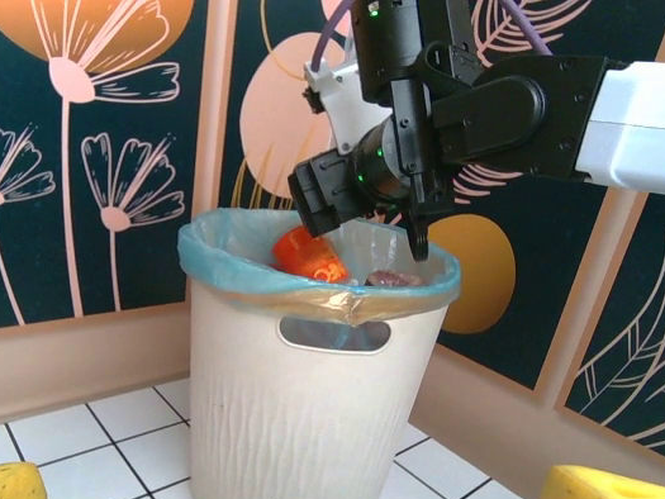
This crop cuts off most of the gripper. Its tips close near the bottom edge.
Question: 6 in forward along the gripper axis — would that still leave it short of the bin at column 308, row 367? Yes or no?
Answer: Yes

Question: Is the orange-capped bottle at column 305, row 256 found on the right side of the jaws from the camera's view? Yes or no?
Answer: Yes

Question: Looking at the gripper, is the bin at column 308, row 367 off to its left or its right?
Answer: Right

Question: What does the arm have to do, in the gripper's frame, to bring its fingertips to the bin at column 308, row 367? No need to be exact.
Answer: 2 cm right, 15 cm down, 27 cm forward

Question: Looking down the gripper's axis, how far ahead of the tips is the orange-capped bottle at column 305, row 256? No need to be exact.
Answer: 40 cm

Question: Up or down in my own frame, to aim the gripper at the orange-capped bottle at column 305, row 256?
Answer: Down

